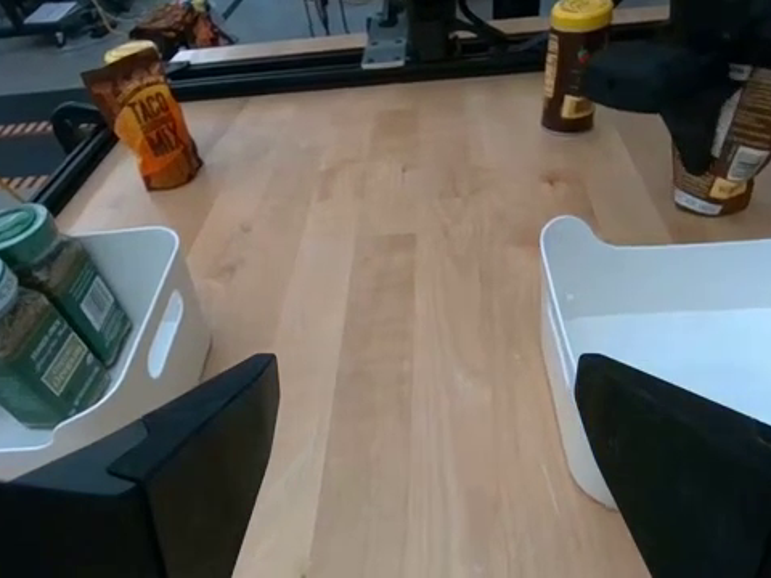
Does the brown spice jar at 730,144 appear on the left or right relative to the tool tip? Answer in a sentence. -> In the photo, the brown spice jar at 730,144 is found to the right of the gripper.
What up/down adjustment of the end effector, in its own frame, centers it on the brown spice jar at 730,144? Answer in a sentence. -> On the wrist cam picture, the brown spice jar at 730,144 is away from where the fingers aim, vertically, by 3.2 cm up.
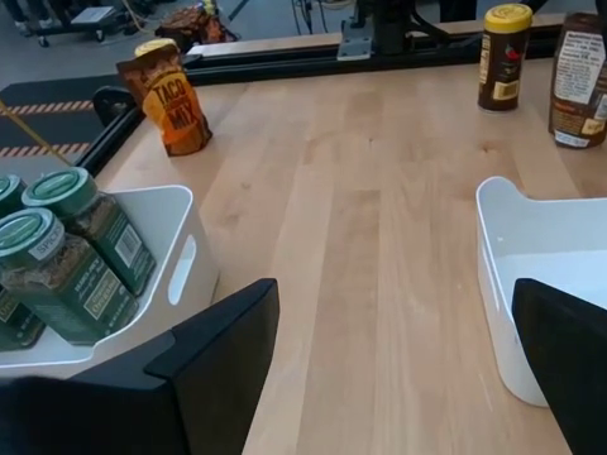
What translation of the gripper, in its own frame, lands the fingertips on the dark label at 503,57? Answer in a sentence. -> Relative to the gripper's fingertips, the dark label at 503,57 is positioned 14.9 cm right, 8.3 cm up and 39.0 cm forward.
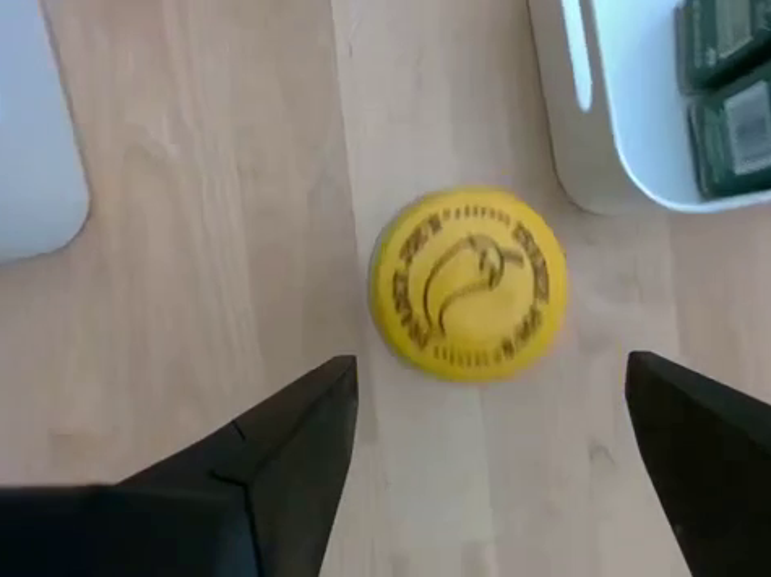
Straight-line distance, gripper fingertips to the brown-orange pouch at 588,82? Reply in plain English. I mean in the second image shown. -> Straight-line range from the fingertips to the brown-orange pouch at 588,82: 38.0 cm.
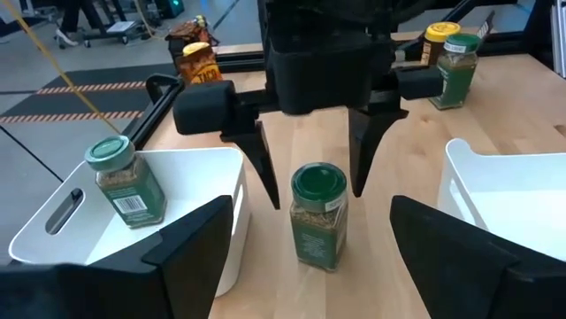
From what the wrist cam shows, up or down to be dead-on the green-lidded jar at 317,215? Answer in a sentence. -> In the camera picture, the vertical way to aim at the green-lidded jar at 317,215 is down.
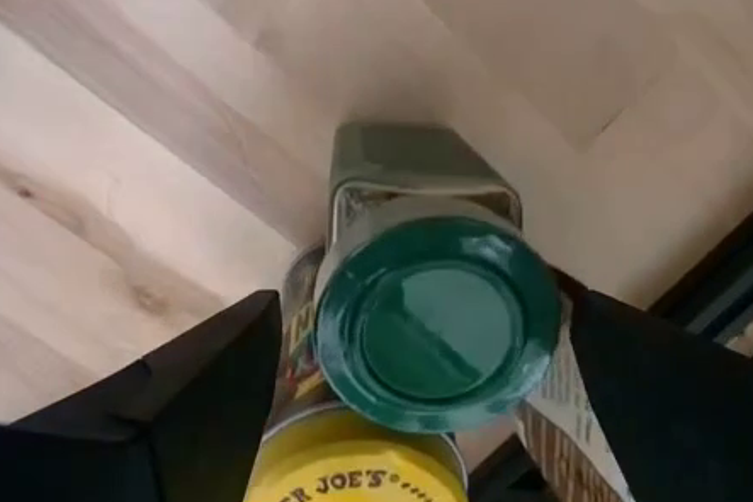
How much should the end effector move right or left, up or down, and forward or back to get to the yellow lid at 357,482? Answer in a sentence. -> Using the gripper's own axes, the move from the fingertips to the yellow lid at 357,482 is 1.4 cm left, 3.0 cm down and 1.1 cm back.
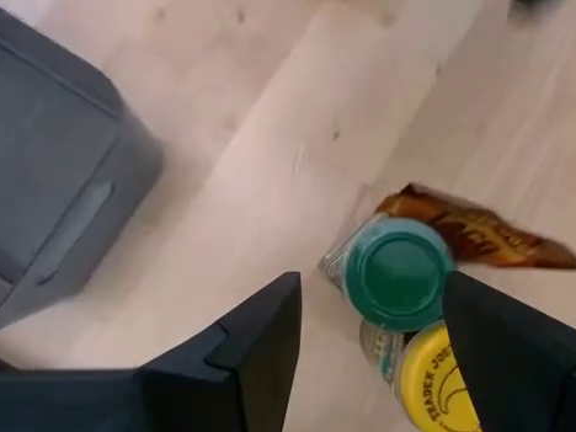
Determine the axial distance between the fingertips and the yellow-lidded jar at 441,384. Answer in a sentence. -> The gripper's remaining advance to be level with the yellow-lidded jar at 441,384 is 2.5 cm.
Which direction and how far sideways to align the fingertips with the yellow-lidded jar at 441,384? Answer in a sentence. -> To line the gripper up with the yellow-lidded jar at 441,384, it needs to move 3.1 cm right.
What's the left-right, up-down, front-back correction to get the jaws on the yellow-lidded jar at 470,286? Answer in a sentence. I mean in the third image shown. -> To touch the yellow-lidded jar at 470,286, the robot must shift its gripper 0.4 cm left, 1.3 cm up and 2.0 cm forward.
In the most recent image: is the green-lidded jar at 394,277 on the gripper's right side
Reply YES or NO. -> YES
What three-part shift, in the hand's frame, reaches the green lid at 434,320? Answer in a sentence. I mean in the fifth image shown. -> To bring the fingertips to the green lid at 434,320, the gripper must move 0.0 cm right, 0.7 cm up and 1.2 cm back.
